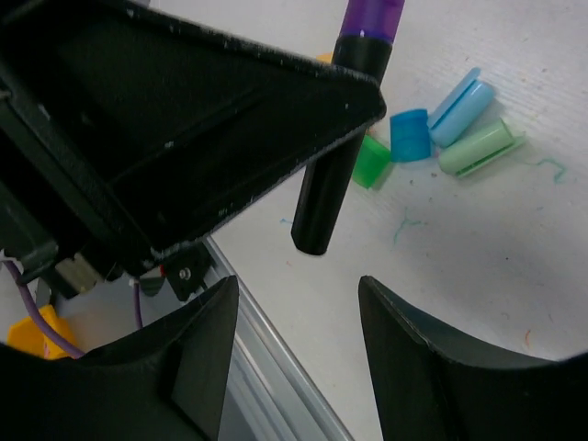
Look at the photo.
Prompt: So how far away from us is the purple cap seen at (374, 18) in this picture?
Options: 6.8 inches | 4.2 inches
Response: 4.2 inches

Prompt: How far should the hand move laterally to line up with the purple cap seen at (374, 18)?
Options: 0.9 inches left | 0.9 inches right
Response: 0.9 inches right

